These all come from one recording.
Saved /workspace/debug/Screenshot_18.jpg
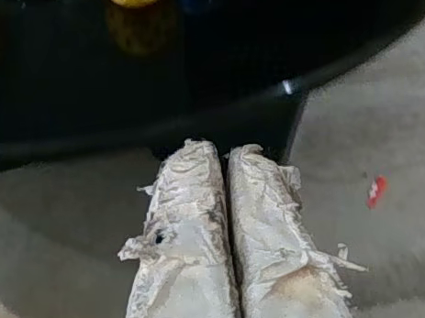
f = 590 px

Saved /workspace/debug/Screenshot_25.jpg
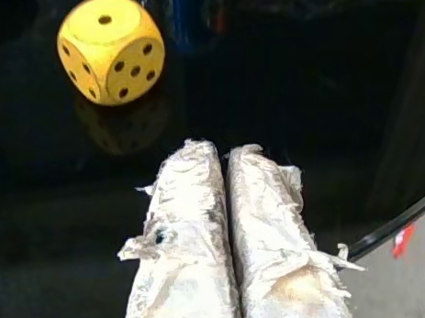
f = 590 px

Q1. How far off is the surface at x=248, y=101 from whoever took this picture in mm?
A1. It's about 381 millimetres away.

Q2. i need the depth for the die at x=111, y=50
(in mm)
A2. Roughly 340 millimetres from the viewpoint.

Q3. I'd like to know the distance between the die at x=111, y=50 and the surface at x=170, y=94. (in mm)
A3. That's roughly 58 millimetres.

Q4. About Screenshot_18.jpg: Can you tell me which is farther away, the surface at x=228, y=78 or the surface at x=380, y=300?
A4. The surface at x=380, y=300 is the farther one.

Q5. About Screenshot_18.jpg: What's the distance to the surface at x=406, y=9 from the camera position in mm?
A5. I'd say 517 millimetres.

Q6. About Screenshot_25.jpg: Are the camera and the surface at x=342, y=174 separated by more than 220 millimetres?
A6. Yep

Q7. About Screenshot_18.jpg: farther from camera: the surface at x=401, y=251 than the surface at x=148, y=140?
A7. Yep

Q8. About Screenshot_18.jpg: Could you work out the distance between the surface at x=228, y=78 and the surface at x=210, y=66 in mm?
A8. It's about 20 millimetres.

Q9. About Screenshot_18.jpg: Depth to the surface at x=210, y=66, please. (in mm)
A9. The camera is 471 millimetres from the surface at x=210, y=66.

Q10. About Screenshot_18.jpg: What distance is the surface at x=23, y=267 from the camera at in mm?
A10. Depth: 830 millimetres.

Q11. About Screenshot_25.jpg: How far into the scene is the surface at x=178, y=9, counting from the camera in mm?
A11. It's 432 millimetres away.

